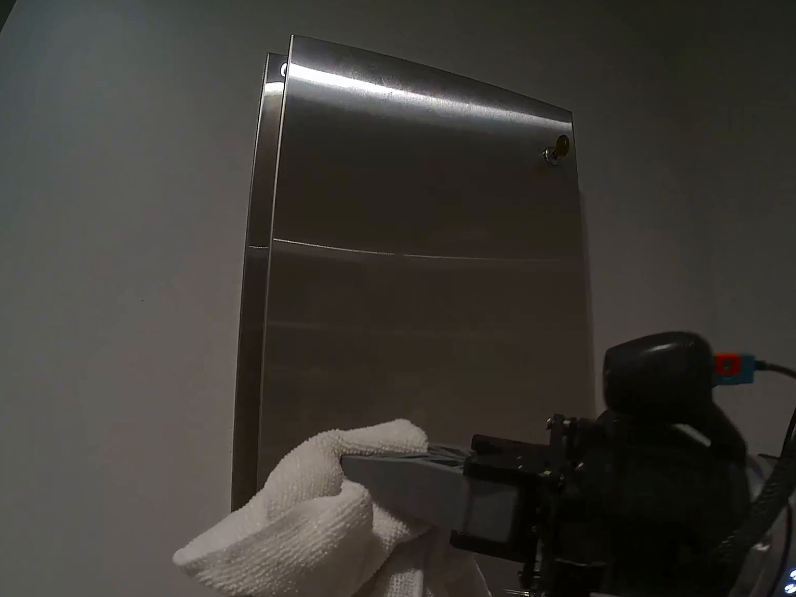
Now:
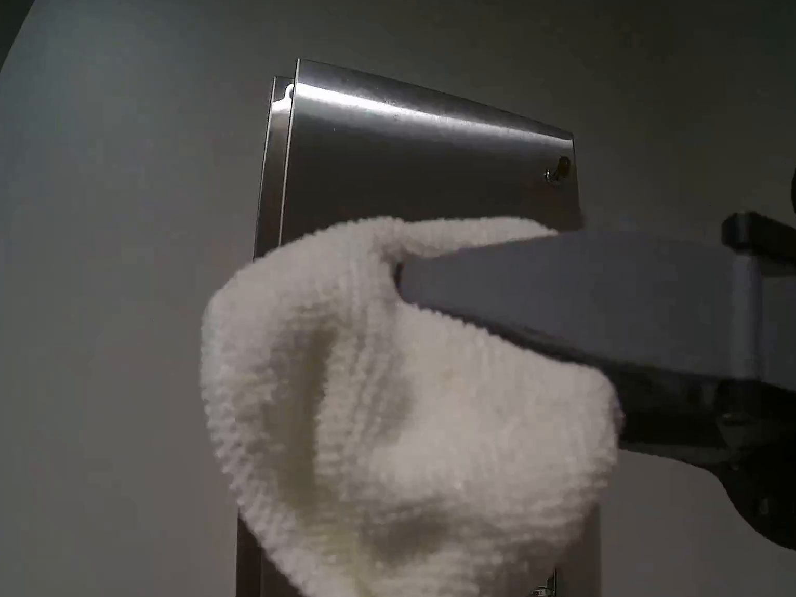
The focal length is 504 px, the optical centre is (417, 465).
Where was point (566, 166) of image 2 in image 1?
[565, 145]
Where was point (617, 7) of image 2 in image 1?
out of view
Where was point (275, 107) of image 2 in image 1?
[268, 88]
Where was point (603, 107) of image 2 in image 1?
[602, 88]
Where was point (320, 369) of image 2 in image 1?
moved
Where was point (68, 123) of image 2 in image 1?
[59, 108]
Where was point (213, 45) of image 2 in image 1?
[205, 28]
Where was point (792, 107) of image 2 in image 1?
[793, 89]
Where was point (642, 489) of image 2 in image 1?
hidden
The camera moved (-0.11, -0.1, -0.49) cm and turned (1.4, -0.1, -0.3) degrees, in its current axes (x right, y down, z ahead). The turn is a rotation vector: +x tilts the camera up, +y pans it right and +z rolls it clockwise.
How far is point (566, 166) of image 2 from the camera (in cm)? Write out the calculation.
Match in image 1: (565, 145)
Lens distortion: too large to triangulate
Estimated depth ≈ 49.7 cm
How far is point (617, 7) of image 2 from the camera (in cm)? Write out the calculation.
Match in image 1: out of view, so can't triangulate
Estimated depth ≈ 66.7 cm
